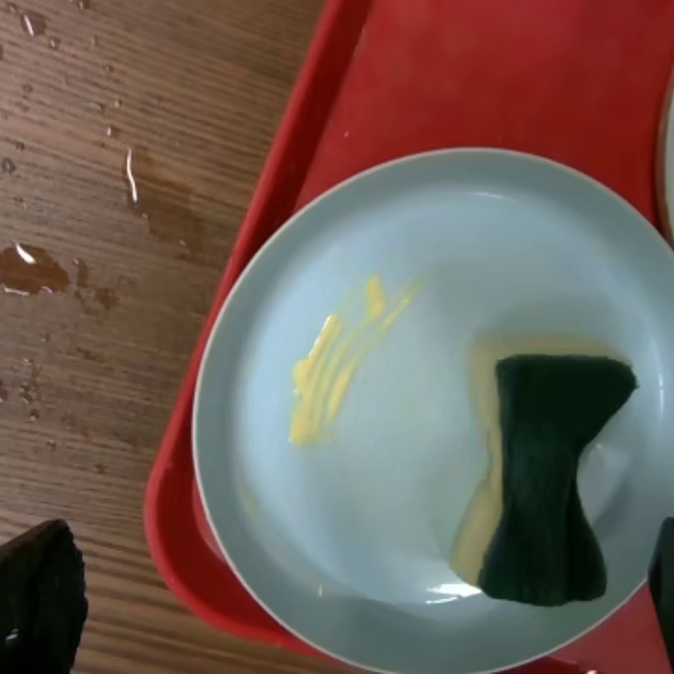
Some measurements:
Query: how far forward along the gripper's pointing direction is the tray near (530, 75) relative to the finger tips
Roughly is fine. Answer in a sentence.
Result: Depth-wise, along the approach, the tray near (530, 75) lies in front of the fingers by 17 centimetres.
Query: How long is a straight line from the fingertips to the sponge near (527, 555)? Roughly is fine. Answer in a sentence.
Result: Measured at the fingertips, my distance to the sponge near (527, 555) is 13 centimetres.
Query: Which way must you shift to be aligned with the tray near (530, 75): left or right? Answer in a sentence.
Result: In the photo, the tray near (530, 75) is found to the right of the gripper.
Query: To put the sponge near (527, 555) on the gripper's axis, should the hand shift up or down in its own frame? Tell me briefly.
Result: The gripper should go down.
